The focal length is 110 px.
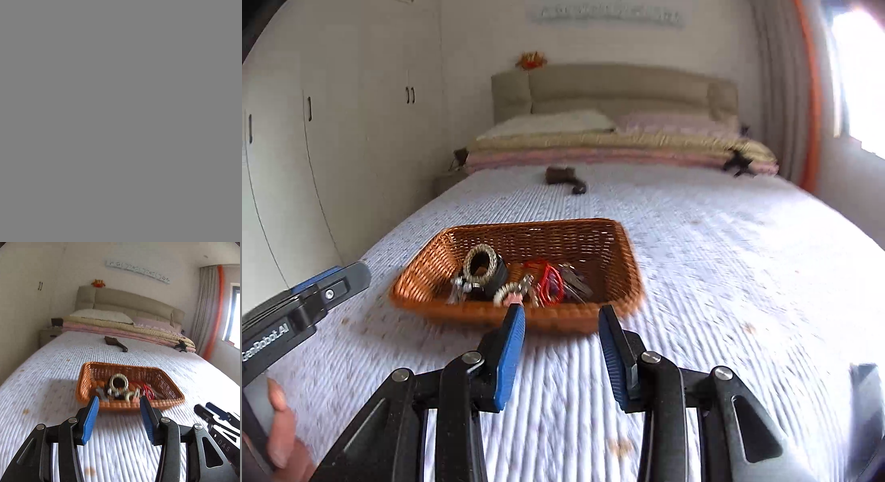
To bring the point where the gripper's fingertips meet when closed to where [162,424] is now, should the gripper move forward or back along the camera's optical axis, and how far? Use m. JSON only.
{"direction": "back", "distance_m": 0.057}

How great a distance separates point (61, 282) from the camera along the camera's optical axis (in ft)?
4.574

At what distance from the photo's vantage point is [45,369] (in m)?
0.376

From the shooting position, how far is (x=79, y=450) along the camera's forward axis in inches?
6.21

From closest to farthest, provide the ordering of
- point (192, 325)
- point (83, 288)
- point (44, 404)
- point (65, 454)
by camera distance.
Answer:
point (65, 454)
point (44, 404)
point (83, 288)
point (192, 325)

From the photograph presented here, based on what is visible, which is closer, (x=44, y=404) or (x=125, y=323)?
(x=44, y=404)

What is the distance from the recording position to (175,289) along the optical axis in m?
1.670

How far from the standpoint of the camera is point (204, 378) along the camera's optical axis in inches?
24.40

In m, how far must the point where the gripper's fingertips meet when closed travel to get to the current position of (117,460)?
0.145

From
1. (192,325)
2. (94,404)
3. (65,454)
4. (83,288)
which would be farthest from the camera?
(192,325)

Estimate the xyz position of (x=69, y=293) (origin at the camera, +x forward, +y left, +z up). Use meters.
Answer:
(1.516, 0.840, 1.151)

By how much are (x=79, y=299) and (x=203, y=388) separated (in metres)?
1.844

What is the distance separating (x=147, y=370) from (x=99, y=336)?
71.5 cm

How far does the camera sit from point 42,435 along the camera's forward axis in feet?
0.177

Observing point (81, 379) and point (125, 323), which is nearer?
point (81, 379)

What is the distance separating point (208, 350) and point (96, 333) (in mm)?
1938

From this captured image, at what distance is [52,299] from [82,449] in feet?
6.993

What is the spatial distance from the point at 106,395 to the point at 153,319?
173.1 centimetres

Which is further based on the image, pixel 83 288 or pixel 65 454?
pixel 83 288

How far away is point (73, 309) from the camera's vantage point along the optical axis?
164.5 cm

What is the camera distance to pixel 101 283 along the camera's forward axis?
150.6 cm

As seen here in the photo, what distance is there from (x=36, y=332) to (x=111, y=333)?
1.153 meters

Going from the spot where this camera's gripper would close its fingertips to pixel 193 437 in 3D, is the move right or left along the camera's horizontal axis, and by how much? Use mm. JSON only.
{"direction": "right", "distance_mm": 54}

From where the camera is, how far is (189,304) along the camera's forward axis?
5.954 feet

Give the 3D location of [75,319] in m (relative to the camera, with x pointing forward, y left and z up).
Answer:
(1.075, 0.461, 0.452)

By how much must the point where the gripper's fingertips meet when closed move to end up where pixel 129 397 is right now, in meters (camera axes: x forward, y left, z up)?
(0.180, -0.028, -0.057)

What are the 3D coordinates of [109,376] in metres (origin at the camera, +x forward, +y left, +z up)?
(0.383, 0.035, -0.050)
